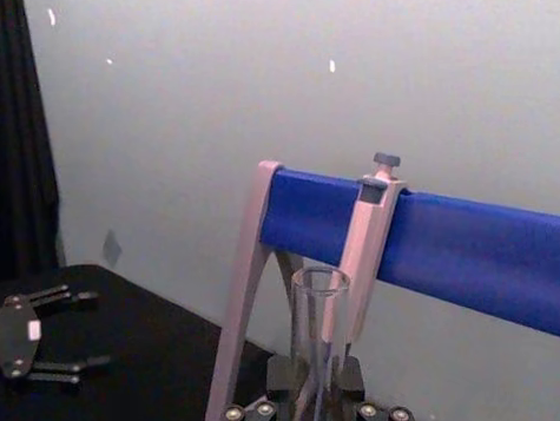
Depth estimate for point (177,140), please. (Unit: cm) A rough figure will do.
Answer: Close to 67 centimeters.
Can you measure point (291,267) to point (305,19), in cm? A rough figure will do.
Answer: The distance is about 26 centimeters.
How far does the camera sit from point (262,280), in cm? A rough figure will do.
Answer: It's roughly 61 centimeters from the lens.
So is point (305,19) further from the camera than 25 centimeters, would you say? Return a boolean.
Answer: true
